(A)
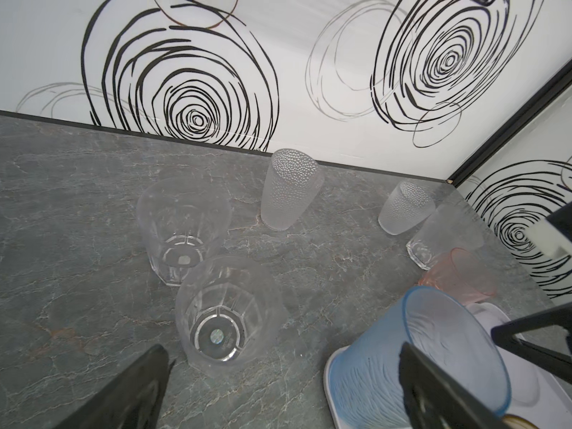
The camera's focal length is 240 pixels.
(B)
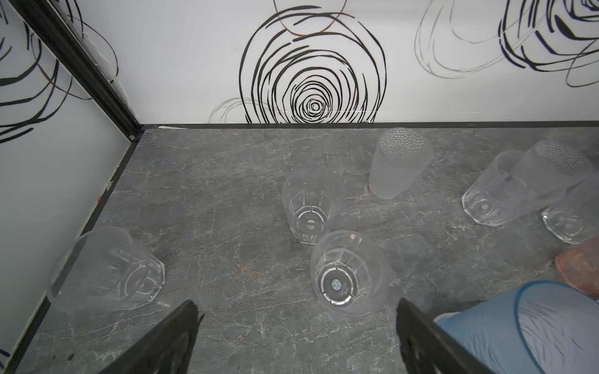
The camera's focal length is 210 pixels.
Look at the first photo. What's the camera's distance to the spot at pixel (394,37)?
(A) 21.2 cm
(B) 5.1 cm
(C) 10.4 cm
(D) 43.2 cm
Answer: (D)
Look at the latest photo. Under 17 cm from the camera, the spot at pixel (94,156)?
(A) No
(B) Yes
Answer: (A)
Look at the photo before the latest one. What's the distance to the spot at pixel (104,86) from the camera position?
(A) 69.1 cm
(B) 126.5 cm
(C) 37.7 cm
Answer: (C)
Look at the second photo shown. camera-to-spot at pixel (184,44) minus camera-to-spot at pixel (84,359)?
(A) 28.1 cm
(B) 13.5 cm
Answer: (B)
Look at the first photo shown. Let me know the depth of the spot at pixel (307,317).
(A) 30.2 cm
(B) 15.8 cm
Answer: (A)
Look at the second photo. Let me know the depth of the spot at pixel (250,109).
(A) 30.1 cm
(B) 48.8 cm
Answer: (B)
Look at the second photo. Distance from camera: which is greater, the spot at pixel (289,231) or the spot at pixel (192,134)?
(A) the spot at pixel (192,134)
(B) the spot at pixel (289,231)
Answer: (A)
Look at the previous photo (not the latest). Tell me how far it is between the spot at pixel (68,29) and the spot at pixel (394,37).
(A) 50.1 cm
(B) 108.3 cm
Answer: (A)
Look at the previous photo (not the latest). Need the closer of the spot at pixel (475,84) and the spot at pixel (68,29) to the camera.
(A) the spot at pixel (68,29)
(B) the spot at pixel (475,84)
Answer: (A)
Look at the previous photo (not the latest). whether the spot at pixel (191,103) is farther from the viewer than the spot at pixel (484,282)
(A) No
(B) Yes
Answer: (B)
